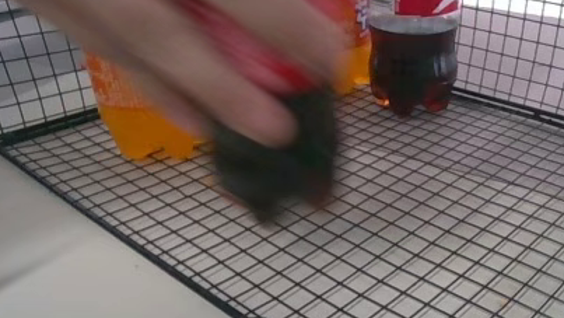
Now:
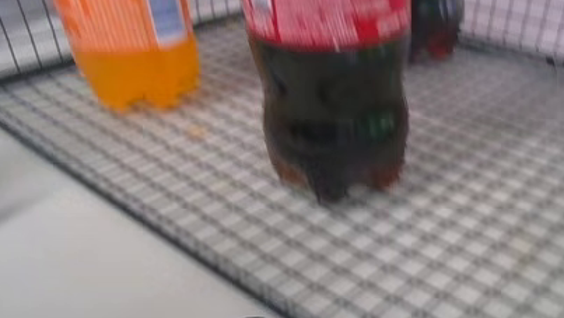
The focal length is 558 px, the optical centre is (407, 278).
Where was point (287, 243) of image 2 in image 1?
[295, 287]
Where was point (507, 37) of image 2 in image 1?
[497, 92]
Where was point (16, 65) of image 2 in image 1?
[44, 116]
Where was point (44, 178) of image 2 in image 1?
[72, 225]
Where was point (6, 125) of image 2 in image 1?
[37, 175]
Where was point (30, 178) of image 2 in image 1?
[59, 225]
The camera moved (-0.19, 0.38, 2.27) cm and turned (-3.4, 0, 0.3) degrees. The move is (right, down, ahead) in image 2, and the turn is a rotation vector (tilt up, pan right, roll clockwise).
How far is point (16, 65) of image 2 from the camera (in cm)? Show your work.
Same point in image 1: (44, 116)
Lens distortion: too large to triangulate
Depth ≈ 33.9 cm
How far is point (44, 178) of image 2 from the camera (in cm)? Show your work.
Same point in image 1: (72, 225)
Lens distortion: too large to triangulate
Depth ≈ 25.5 cm
